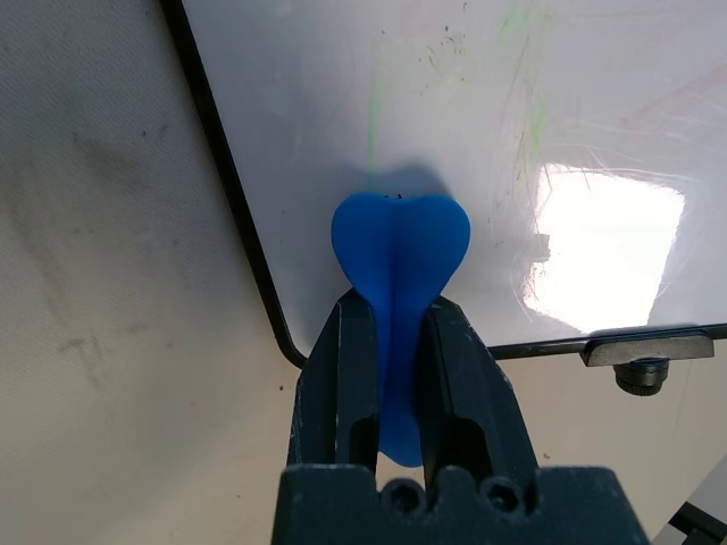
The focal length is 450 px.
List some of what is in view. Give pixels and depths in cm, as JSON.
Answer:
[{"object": "black knob", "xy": [642, 369], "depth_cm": 12.6}, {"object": "blue eraser", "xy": [398, 256], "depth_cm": 10.6}]

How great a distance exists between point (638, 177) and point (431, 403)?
7.3 centimetres

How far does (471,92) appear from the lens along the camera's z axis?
9.9 cm

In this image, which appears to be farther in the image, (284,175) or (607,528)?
(284,175)

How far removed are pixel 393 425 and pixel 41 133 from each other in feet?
0.338

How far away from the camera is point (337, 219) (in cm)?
10.6

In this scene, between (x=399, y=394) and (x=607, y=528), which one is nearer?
(x=607, y=528)

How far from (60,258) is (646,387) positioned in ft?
0.523

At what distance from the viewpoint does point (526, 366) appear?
21.7cm

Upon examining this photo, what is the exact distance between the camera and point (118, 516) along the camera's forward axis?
12.2cm

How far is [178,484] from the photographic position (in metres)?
0.130

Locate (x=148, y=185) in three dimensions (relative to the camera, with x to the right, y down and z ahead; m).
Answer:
(-0.051, -0.021, 0.108)

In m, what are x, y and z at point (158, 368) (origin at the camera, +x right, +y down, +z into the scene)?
(-0.053, 0.026, 0.119)

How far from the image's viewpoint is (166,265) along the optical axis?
0.114 meters

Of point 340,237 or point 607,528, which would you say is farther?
point 340,237

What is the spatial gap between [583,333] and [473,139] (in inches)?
2.56

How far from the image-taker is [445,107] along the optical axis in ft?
0.332

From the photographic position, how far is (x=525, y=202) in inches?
4.33
